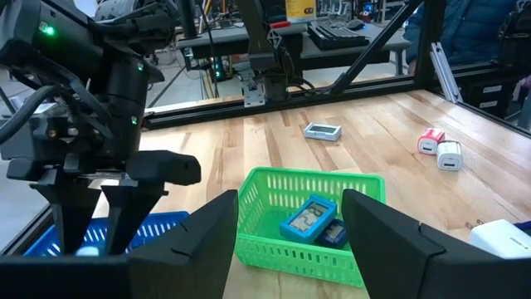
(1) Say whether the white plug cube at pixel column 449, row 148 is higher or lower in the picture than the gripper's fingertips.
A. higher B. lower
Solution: A.
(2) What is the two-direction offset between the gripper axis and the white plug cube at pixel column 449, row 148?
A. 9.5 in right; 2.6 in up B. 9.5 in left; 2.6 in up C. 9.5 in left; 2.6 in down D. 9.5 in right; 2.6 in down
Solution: D.
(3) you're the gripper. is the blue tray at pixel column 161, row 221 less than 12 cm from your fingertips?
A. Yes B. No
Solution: B.
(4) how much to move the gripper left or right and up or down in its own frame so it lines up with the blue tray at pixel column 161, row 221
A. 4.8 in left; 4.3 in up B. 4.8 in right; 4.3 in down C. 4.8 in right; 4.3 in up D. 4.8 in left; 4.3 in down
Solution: D.
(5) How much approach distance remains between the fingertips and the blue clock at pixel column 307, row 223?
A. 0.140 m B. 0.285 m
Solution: A.
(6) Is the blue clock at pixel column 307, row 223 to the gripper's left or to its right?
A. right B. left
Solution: A.
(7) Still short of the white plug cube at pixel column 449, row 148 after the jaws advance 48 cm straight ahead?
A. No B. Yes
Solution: A.
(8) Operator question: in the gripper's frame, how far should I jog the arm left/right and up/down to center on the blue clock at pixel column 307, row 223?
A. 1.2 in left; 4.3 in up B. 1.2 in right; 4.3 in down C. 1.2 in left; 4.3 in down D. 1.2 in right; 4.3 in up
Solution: B.
